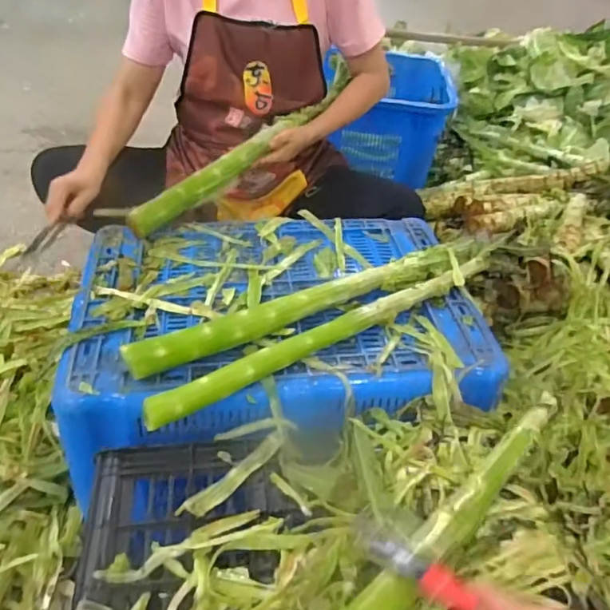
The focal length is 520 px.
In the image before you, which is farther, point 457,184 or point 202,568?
point 457,184

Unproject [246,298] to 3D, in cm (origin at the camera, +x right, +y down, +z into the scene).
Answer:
(-8.5, -1.0, 74.5)

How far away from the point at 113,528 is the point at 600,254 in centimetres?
102.0

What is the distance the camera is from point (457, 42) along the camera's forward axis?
1.97 metres

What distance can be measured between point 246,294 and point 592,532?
27.87 inches

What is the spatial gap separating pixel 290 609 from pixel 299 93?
2.824 feet

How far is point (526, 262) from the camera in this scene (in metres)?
0.94

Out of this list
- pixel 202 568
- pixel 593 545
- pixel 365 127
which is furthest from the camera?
pixel 365 127

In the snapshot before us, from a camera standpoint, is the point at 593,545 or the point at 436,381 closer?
the point at 436,381

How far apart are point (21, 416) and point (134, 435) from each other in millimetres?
324

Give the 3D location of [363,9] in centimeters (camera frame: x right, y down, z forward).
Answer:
(10.9, -55.0, 96.3)

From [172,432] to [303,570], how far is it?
0.23 meters

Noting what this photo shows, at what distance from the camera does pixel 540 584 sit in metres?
0.50

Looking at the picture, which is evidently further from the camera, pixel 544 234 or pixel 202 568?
pixel 544 234

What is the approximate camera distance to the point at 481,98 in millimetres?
1877

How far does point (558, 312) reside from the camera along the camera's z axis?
40.84 inches

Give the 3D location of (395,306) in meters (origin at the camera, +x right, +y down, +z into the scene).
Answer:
(0.126, 0.003, 0.719)

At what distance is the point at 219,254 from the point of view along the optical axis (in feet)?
2.73

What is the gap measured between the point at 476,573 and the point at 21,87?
7.606 feet

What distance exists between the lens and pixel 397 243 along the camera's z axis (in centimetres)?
89.1

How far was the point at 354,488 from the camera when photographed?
561 millimetres

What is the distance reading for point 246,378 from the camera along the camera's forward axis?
0.61 metres

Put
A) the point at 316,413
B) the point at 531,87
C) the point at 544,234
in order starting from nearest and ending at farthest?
the point at 316,413
the point at 544,234
the point at 531,87
